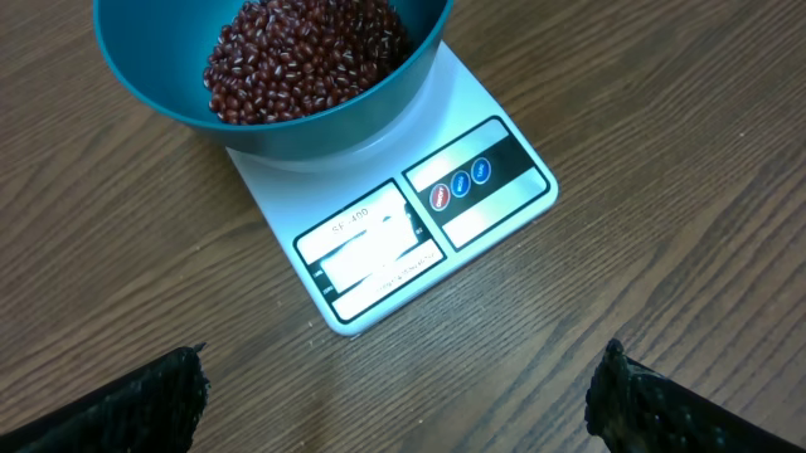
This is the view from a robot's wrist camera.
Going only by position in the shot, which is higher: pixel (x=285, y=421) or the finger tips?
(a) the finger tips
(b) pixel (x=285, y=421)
a
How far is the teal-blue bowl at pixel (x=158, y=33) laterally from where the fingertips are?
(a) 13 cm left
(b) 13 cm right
a
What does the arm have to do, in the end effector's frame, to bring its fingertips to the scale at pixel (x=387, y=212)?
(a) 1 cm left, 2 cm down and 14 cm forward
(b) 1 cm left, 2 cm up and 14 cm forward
a
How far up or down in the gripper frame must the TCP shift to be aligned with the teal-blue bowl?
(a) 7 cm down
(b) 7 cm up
b
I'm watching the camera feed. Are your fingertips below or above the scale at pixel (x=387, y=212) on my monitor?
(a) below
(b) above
a
